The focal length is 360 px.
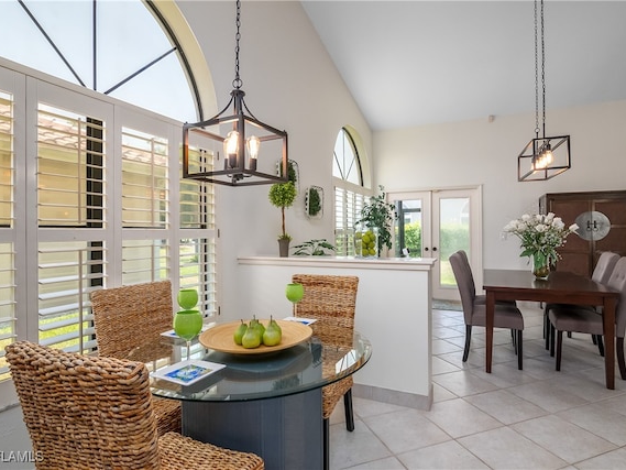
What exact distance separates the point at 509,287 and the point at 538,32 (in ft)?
10.9

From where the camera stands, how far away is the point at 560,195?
5149 mm

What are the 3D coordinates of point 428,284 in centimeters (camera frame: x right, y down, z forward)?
(80, 34, 244)

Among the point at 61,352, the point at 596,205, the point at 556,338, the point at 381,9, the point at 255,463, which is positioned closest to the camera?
the point at 61,352

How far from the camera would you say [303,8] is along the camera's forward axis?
4339mm

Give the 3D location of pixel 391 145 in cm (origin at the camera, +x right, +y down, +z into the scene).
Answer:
(150, -171, 680)

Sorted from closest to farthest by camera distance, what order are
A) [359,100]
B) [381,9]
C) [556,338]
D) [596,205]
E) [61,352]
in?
[61,352]
[556,338]
[381,9]
[596,205]
[359,100]

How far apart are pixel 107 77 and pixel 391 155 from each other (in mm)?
5302

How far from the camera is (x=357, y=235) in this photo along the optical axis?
3.13 m

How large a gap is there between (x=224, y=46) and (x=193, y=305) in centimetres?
239

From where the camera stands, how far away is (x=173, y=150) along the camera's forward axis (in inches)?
101

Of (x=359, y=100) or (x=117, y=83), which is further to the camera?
(x=359, y=100)

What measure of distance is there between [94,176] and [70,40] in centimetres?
82

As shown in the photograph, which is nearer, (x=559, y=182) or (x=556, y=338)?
(x=556, y=338)

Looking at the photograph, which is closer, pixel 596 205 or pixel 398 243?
pixel 596 205

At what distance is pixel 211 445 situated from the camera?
1.39 m

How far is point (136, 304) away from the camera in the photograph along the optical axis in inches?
78.3

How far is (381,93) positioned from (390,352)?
4515 millimetres

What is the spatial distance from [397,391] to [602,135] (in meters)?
5.47

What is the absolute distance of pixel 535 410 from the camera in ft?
8.14

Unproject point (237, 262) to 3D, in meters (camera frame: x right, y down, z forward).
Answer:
(-0.67, 0.24, 3.17)

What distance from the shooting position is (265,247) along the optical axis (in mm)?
3567

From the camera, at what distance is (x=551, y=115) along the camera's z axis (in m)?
5.70
